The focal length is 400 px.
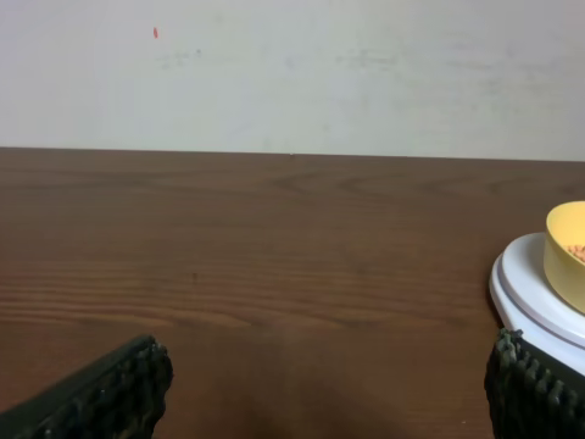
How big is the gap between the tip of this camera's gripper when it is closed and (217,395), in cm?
20.5

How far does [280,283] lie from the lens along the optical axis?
1.200 feet

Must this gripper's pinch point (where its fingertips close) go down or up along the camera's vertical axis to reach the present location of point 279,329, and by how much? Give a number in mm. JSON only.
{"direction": "down", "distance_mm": 54}

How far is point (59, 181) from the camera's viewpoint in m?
0.541

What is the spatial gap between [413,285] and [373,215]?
0.415ft

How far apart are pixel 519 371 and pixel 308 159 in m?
0.535

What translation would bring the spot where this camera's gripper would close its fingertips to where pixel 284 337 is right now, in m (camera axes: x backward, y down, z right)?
(-0.218, 0.058, -0.014)

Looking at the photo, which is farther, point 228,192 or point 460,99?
point 460,99

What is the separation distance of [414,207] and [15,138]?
1.946 ft

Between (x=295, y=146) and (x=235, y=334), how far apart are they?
1.201 ft

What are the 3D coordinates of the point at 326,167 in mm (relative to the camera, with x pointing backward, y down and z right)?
(-576, -75, 50)

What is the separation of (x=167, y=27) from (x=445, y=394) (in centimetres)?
53.6

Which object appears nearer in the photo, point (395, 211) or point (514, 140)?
point (395, 211)

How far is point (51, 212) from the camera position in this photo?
475 millimetres

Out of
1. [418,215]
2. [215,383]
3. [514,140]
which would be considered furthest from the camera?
[514,140]

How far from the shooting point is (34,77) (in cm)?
58.2

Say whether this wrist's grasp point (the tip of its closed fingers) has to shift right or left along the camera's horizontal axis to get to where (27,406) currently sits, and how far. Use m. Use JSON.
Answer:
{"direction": "left", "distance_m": 0.050}

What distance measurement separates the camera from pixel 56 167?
0.577m

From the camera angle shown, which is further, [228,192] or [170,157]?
[170,157]

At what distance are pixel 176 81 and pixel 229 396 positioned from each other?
453 mm

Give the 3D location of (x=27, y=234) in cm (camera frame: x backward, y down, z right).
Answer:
(-43.7, 1.6, -27.3)

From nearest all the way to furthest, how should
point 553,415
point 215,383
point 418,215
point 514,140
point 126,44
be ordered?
point 553,415, point 215,383, point 418,215, point 126,44, point 514,140

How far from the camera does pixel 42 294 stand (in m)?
0.358

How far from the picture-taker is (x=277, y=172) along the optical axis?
563mm

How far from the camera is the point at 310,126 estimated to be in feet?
1.961

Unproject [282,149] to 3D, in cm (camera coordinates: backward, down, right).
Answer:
(-62.0, -10.9, -1.4)

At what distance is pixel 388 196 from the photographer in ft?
1.652
